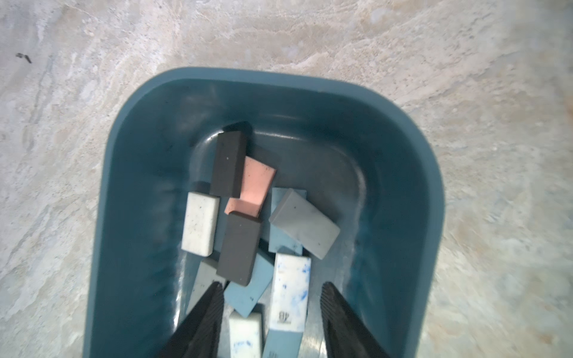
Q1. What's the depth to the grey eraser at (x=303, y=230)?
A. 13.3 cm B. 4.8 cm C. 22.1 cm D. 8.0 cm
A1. A.

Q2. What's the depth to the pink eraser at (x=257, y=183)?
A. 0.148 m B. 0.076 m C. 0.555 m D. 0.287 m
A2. A.

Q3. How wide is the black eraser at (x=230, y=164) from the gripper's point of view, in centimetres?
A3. 2.4 cm

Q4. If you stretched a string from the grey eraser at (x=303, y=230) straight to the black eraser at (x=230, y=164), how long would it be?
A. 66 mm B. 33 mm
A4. A.

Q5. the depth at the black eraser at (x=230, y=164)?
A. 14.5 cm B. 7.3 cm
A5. A.

